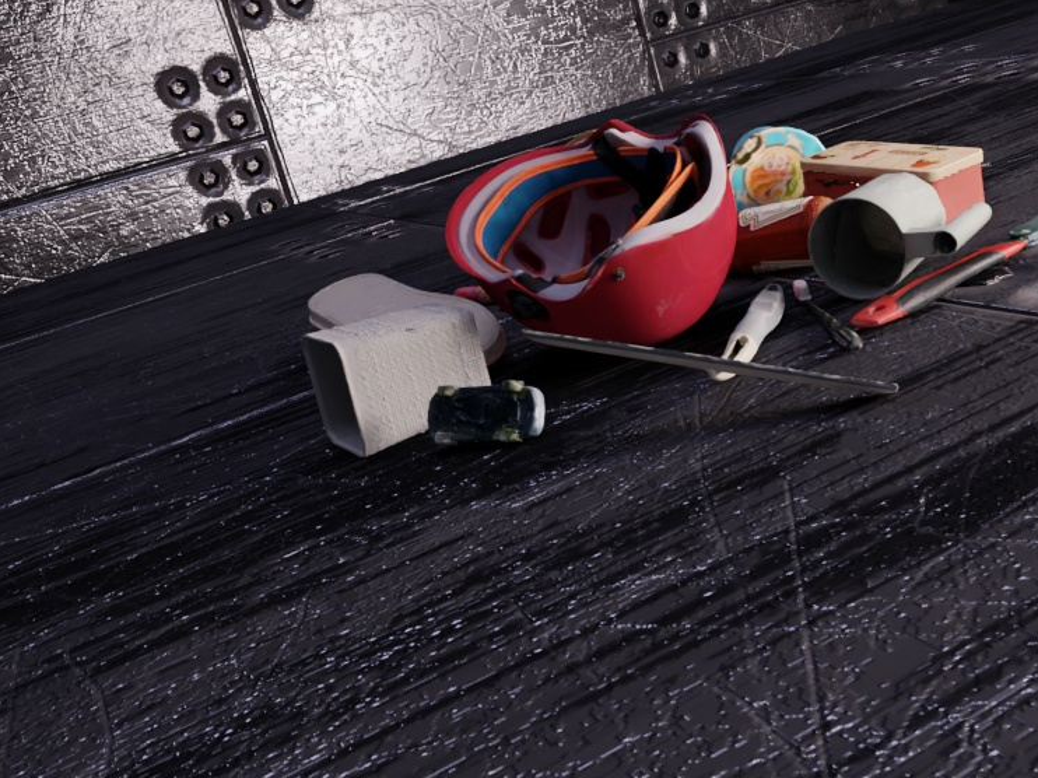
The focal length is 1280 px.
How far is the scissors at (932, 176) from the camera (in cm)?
131.8
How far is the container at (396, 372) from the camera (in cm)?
99.3
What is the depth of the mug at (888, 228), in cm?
103.4
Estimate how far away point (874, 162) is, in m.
1.182
